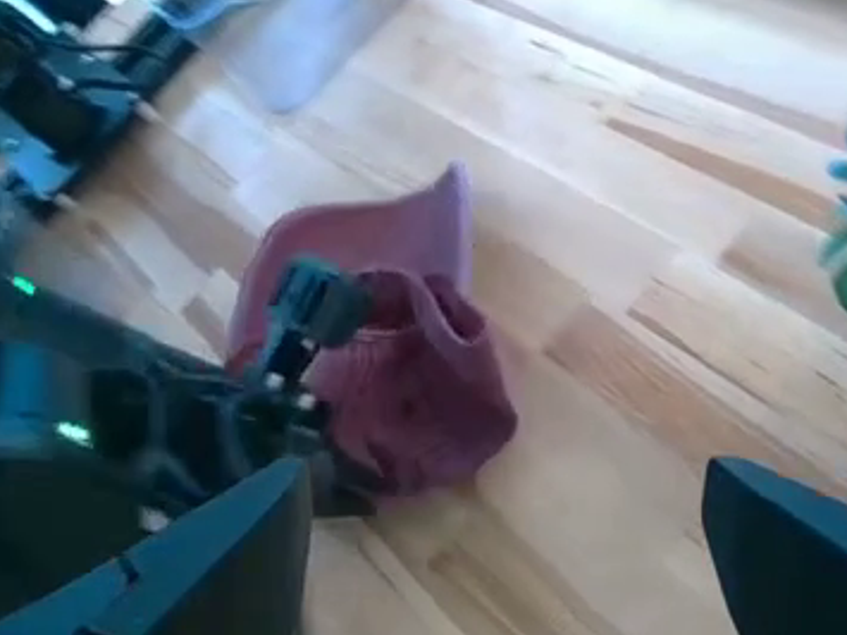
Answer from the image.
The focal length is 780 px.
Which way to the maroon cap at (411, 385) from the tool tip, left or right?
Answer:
left
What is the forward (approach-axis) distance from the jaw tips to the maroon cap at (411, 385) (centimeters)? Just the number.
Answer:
25.7
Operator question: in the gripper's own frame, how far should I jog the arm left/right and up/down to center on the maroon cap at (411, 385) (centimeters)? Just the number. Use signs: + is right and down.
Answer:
(-3.0, 9.2)
